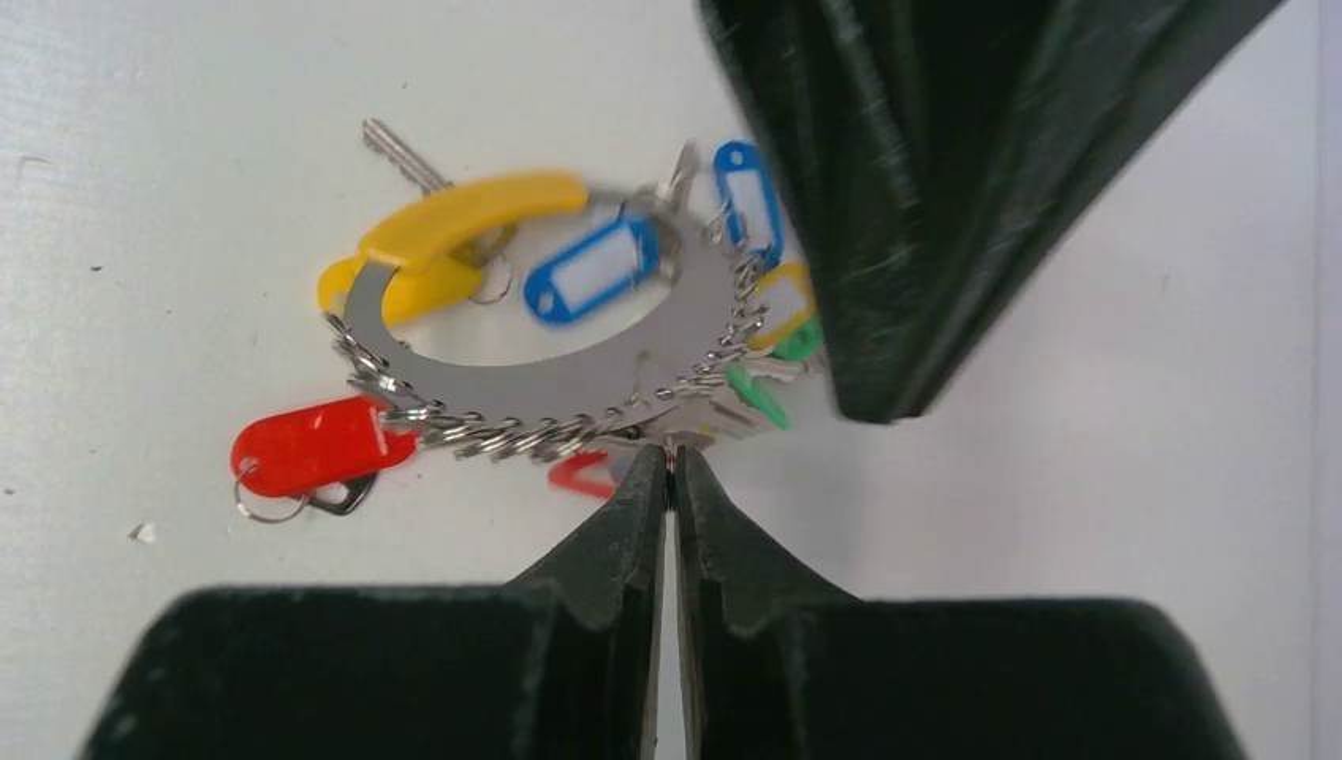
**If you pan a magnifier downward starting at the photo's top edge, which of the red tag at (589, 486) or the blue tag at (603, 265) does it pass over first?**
The blue tag.

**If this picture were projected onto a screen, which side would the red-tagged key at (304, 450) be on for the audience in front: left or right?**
Left.

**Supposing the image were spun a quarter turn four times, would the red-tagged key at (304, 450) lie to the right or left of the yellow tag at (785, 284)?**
Left.

